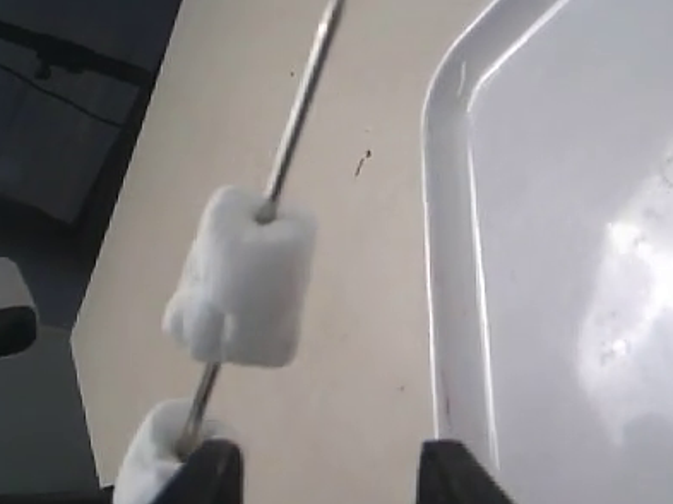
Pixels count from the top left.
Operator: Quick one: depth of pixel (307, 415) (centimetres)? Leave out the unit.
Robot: 34.7
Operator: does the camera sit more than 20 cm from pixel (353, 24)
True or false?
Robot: True
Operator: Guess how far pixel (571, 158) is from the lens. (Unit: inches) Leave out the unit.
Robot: 9.4
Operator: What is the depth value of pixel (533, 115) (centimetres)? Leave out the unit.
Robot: 26.2
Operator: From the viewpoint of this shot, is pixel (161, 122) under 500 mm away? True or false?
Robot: False
